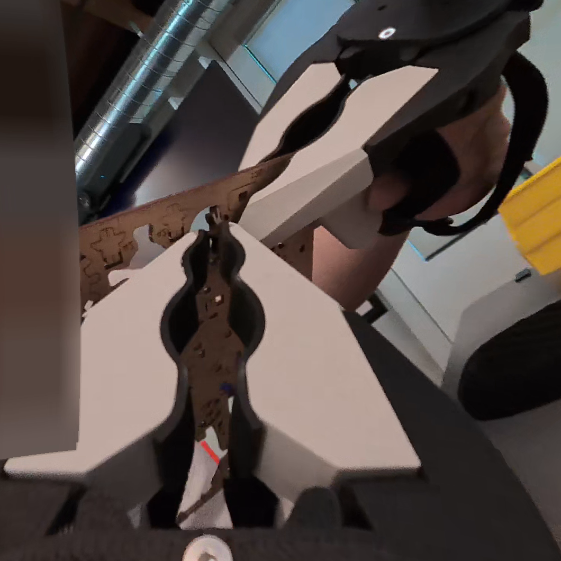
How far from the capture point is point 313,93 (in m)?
0.182

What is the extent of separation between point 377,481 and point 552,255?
436 mm

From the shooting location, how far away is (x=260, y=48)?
10.225 ft

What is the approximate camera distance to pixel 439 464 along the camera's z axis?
0.070 meters

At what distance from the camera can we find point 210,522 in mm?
277

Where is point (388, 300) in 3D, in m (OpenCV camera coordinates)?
(0.656, 0.119, 2.912)

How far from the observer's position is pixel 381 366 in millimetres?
86

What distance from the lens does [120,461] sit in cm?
6.4

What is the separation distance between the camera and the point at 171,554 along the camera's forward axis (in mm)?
51

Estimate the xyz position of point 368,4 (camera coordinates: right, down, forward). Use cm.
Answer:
(3.7, -12.6, 19.8)

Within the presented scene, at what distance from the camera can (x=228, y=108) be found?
5.250ft

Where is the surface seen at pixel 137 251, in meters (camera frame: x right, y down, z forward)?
(-0.051, -0.011, 0.143)

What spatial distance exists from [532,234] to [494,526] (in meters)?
0.425

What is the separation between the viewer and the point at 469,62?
0.154 m
